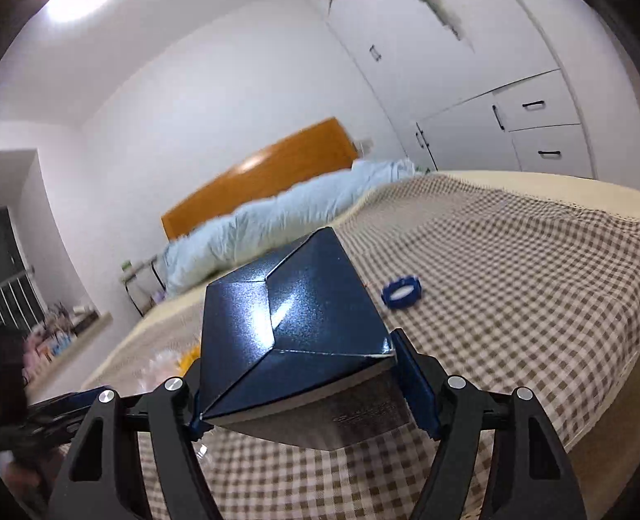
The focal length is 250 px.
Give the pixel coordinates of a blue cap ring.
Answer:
[402,293]

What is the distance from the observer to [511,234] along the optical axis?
11.91 inches

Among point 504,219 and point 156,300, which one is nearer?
point 504,219

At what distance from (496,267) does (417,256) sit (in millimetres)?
149

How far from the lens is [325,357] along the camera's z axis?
0.077 metres

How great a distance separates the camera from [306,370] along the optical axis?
0.246 ft

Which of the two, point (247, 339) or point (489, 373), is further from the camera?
point (489, 373)

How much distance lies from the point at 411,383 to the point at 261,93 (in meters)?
2.320

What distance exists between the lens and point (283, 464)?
6.65 inches

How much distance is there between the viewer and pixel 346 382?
0.243 ft

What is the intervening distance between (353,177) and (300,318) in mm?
917

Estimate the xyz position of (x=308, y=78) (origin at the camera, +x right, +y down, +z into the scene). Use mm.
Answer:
(-95, -1568, 1777)

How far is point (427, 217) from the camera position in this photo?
53.4 cm

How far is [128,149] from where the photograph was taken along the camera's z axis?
1777 mm

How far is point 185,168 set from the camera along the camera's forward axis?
1904 mm

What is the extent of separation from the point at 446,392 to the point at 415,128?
197.7 cm

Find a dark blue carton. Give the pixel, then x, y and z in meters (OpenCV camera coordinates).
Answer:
(285, 332), at (-0.012, 0.026, 0.087)

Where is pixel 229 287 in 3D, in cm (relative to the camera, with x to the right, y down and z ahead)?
(-4.2, 1.3, 11.2)

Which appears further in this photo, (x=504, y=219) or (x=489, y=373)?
(x=504, y=219)
